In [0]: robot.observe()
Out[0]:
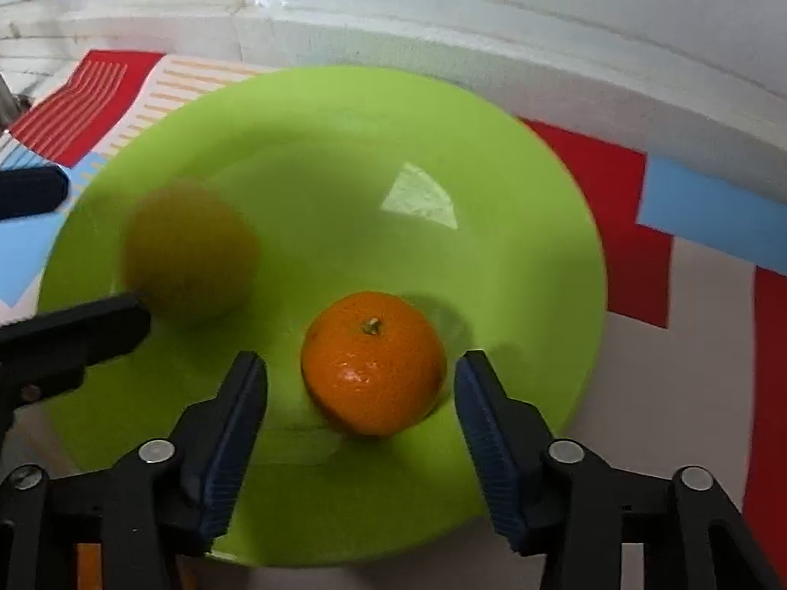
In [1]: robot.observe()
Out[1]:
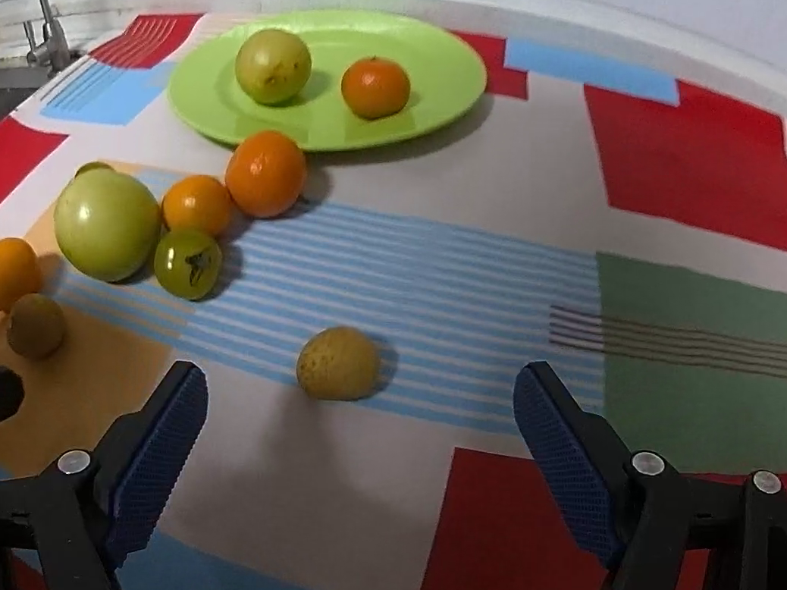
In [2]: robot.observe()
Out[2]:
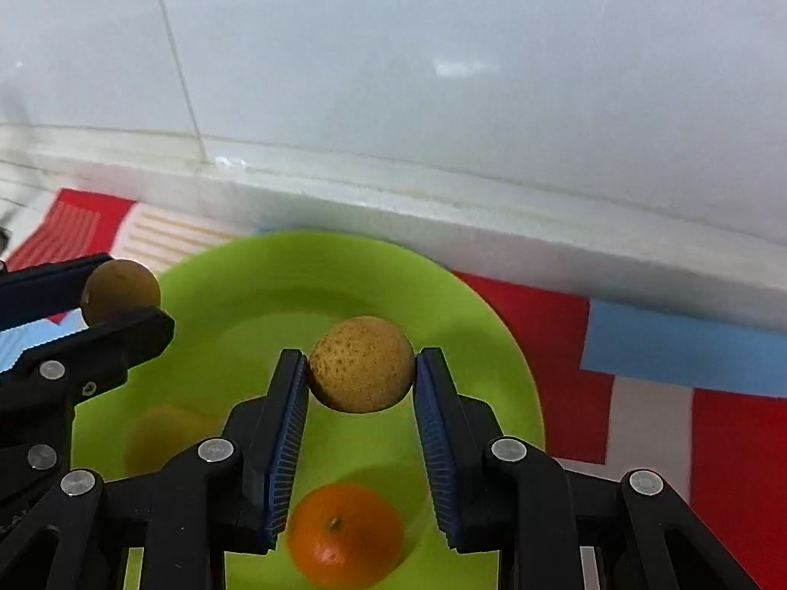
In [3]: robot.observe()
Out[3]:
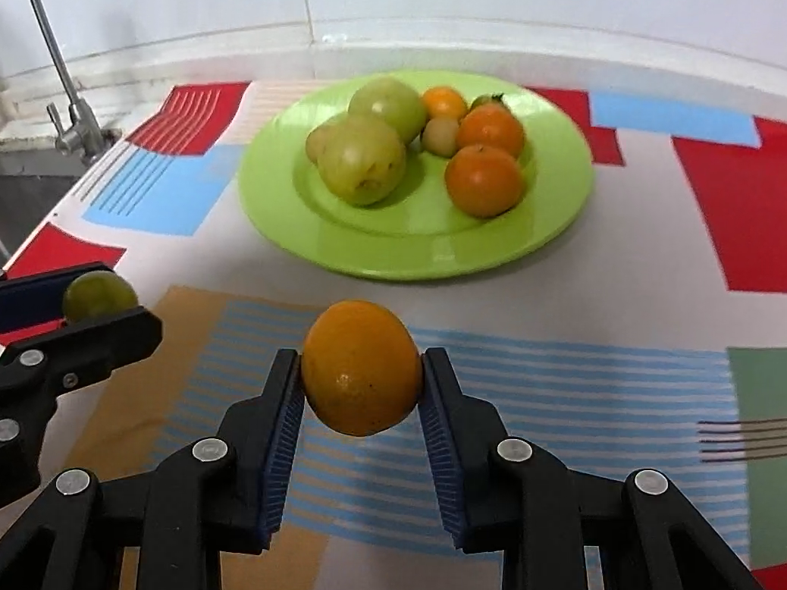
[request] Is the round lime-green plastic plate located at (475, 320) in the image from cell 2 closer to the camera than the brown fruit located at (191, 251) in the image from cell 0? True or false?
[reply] False.
